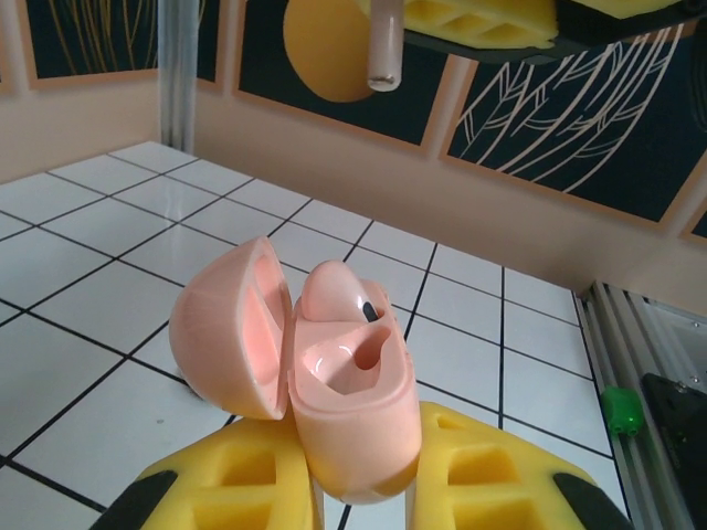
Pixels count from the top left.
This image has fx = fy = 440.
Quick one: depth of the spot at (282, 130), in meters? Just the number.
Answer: 0.712
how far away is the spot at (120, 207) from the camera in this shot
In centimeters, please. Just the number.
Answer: 52.6
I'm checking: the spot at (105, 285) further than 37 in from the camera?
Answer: No.
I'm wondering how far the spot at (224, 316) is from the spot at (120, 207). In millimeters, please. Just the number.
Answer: 536
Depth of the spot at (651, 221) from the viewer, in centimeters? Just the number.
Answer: 60.6
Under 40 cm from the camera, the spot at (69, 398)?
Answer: Yes.
